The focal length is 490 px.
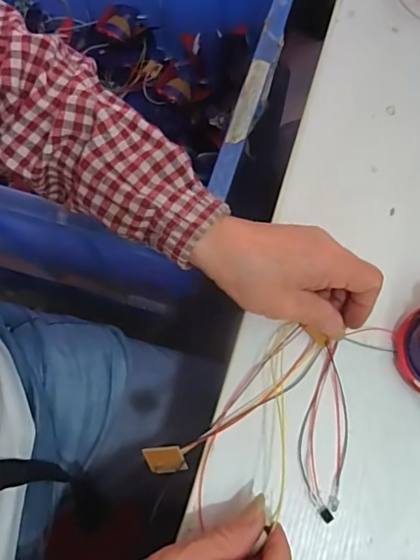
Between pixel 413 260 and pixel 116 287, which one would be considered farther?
pixel 116 287

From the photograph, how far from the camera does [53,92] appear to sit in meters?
0.300

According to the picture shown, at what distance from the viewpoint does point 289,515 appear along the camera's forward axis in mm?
330

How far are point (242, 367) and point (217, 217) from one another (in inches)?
4.50

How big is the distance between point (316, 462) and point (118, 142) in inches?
9.61

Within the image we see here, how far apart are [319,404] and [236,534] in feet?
0.312

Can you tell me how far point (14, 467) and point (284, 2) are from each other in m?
0.476

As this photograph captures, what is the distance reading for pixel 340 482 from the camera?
13.33 inches

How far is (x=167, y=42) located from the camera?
77.6 cm

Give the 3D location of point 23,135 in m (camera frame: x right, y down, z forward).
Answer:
(-0.116, -0.091, 0.304)

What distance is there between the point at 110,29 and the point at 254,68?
381mm

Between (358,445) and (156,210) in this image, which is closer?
(156,210)

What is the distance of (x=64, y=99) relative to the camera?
296mm

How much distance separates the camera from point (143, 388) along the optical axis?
507mm

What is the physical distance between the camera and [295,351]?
35.6cm

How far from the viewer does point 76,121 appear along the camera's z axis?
0.296 m

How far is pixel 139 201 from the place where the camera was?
0.294m

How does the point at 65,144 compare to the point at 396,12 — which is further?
the point at 396,12

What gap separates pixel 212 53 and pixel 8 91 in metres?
0.527

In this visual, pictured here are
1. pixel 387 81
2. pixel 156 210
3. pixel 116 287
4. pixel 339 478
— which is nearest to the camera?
pixel 156 210

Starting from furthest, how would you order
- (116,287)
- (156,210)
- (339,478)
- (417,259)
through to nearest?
(116,287) > (417,259) > (339,478) > (156,210)

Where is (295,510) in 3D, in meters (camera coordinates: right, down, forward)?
(0.056, 0.143, 0.332)

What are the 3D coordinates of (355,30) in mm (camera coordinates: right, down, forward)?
(139, -238, 427)
